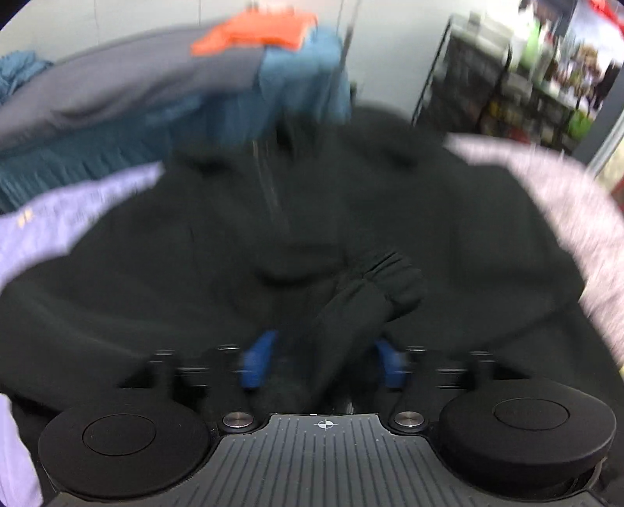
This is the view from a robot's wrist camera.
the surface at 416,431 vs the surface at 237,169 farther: the surface at 237,169
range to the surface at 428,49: 92.2 cm
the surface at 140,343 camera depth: 15.9 cm
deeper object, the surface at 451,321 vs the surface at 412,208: the surface at 412,208
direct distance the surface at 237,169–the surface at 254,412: 25.4 cm
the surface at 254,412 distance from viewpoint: 6.7 cm
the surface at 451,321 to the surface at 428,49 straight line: 124.8 cm
